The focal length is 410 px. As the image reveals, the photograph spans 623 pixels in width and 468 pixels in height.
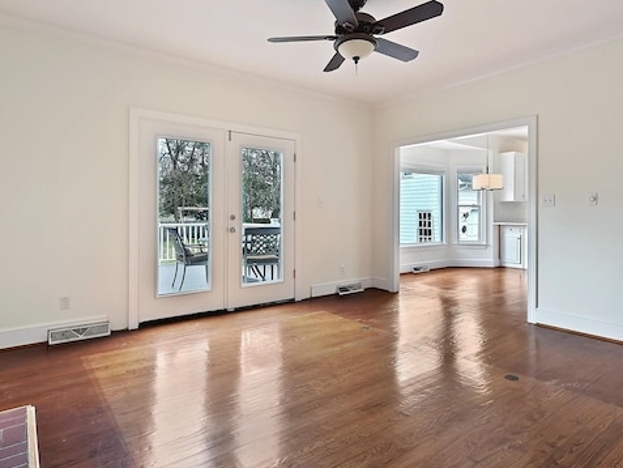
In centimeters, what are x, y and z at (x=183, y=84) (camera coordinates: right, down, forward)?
(-136, -160, 440)

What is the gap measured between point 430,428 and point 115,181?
349cm

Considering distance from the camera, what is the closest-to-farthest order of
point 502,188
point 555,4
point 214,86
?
point 555,4 < point 214,86 < point 502,188

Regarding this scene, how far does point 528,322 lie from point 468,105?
257 cm

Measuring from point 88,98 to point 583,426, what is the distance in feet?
14.9

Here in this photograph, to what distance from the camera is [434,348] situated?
137 inches

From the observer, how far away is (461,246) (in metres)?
8.71

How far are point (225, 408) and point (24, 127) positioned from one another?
2.96 m

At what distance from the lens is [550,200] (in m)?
4.05

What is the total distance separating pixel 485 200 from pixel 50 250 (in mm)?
7863

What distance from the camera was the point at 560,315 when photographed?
4.00 meters

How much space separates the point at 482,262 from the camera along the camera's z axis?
339 inches

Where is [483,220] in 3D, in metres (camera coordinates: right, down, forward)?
(3.69, -0.29, 8.60)

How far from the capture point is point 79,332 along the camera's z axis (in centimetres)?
378

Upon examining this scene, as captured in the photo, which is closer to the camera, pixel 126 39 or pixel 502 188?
pixel 126 39

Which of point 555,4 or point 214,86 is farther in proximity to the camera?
point 214,86

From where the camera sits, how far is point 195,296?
4.57m

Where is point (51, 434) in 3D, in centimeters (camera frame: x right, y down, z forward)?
(-137, 106, 218)

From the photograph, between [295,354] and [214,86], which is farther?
[214,86]

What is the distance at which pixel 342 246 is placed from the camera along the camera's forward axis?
5895 mm

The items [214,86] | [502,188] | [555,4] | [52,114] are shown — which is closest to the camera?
[555,4]

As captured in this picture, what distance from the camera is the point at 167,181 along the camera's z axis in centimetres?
431

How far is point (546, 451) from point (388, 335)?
1992 millimetres
